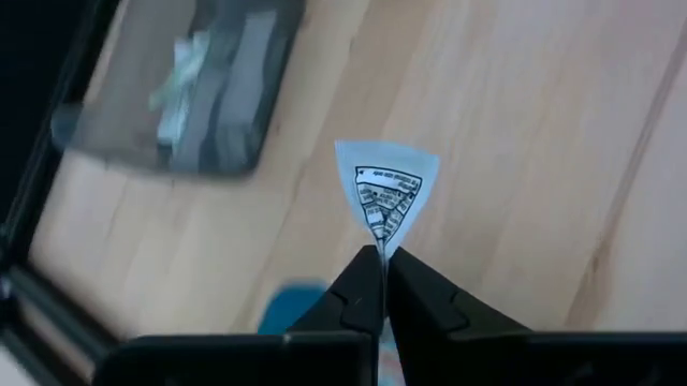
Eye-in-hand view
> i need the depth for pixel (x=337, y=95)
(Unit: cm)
25.8 cm
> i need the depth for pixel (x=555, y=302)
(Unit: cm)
18.8 cm
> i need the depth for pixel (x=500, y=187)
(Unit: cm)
20.6 cm
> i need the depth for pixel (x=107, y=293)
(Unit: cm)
33.6 cm
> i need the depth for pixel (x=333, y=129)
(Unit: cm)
25.6 cm
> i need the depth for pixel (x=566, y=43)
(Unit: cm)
20.0 cm
